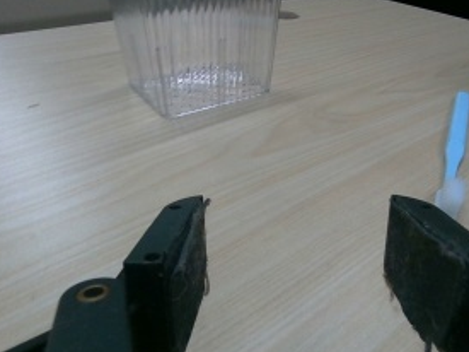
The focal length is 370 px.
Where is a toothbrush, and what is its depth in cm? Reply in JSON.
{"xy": [449, 193], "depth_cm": 21.8}
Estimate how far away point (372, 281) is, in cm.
16.8
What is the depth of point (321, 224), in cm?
19.5
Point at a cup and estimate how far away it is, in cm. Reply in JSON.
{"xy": [196, 36], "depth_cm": 24.9}
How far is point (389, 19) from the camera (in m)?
0.535
